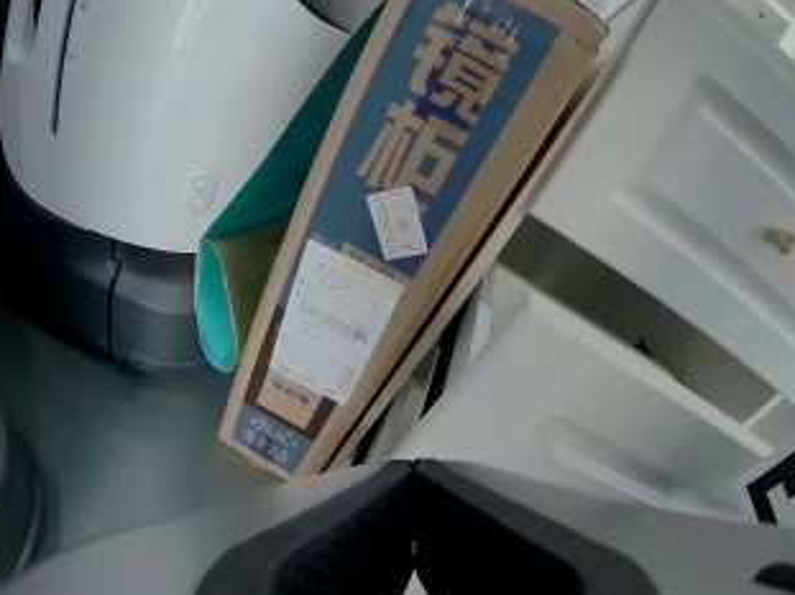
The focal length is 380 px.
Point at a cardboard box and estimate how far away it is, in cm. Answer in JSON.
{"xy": [476, 60], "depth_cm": 25.8}
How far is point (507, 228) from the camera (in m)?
0.332
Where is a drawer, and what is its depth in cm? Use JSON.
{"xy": [714, 182], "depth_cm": 26.0}
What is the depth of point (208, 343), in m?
0.435
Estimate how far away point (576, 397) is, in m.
0.192
